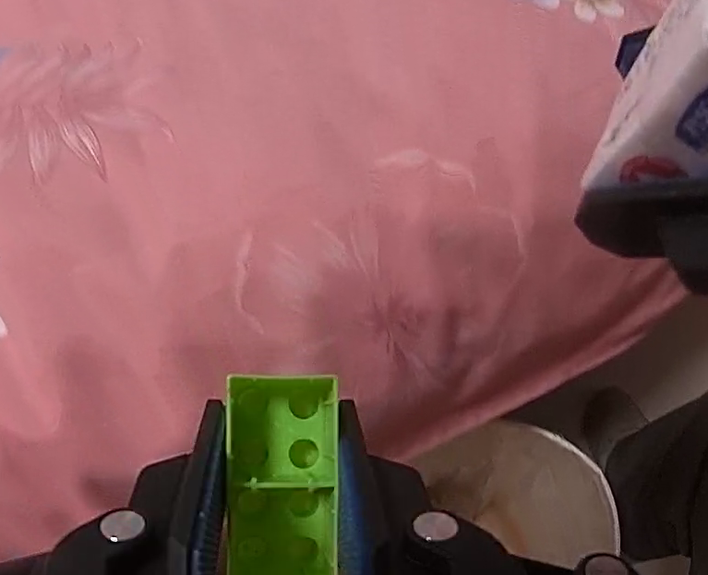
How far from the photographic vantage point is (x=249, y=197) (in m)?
0.252

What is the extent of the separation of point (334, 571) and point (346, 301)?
6.24 inches

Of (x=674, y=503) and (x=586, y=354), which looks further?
(x=674, y=503)

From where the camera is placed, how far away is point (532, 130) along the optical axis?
0.886 ft

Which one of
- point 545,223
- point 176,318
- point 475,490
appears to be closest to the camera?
point 176,318

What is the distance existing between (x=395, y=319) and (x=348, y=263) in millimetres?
35

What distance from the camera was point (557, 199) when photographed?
0.268 m

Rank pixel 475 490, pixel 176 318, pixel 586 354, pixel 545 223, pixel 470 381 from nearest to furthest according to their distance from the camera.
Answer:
pixel 176 318
pixel 545 223
pixel 470 381
pixel 586 354
pixel 475 490

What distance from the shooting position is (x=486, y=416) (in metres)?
0.351

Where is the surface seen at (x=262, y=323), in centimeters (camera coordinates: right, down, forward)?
(-4.0, 1.6, 24.4)

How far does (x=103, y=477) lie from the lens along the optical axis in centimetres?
22.9

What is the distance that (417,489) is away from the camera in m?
0.095

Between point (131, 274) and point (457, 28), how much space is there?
0.225 metres

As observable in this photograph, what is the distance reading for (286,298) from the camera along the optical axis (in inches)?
9.68

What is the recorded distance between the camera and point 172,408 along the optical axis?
23.6cm

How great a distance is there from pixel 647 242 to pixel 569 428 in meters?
0.704

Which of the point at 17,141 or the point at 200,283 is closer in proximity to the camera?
the point at 200,283

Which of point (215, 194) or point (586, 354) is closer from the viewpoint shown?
point (215, 194)

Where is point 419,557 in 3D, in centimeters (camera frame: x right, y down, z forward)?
(1.1, 4.0, 7.7)

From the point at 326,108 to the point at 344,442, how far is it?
0.209 meters

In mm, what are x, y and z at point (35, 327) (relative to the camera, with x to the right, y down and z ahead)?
(-148, 19, 234)

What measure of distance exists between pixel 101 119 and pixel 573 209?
10.21 inches

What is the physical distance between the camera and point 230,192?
25.4 cm
